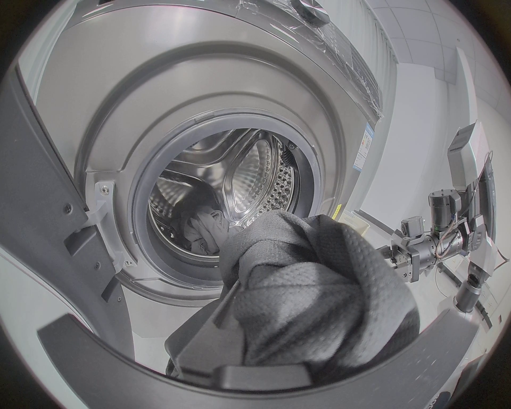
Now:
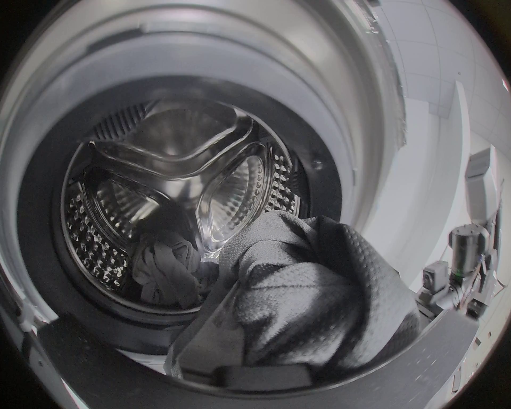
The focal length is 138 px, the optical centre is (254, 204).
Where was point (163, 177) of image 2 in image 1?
[194, 165]
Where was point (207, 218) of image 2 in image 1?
[231, 195]
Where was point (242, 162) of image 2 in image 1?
[253, 146]
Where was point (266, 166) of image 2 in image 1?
[272, 146]
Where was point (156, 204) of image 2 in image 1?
[191, 187]
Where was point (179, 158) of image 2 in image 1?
[205, 150]
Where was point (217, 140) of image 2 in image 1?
[231, 133]
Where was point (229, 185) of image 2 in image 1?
[244, 166]
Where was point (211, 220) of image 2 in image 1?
[234, 196]
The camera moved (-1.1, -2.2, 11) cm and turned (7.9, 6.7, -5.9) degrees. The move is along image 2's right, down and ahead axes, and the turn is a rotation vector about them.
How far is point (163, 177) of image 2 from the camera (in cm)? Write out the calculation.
Match in image 1: (194, 165)
Lens distortion: too large to triangulate
Estimated depth: about 27.1 cm
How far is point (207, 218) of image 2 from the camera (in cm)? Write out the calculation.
Match in image 1: (231, 195)
Lens distortion: small
Without the rotation = (231, 195) rotated by (-7.9, -6.7, 5.9) degrees = (214, 211)
Parallax in x = 214 - 207 = 7 px, too small to triangulate
Estimated depth: about 36.7 cm
